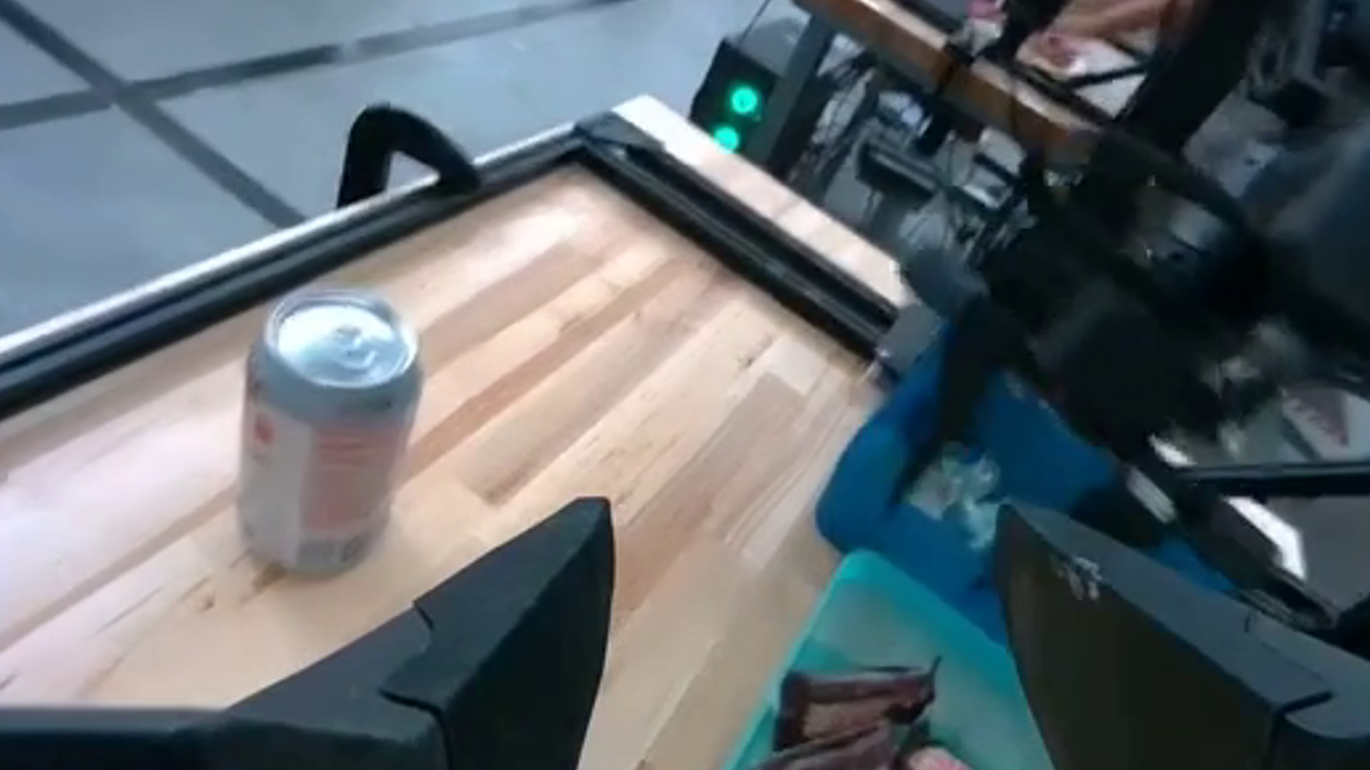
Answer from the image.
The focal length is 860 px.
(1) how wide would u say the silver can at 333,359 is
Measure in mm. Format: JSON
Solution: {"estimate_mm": 62}
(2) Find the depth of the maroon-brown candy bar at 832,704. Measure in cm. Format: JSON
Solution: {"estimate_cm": 41.9}
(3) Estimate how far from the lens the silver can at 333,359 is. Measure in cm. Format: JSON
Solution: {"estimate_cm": 32.7}
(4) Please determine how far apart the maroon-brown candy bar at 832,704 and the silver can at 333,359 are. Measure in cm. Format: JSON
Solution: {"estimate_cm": 27.6}
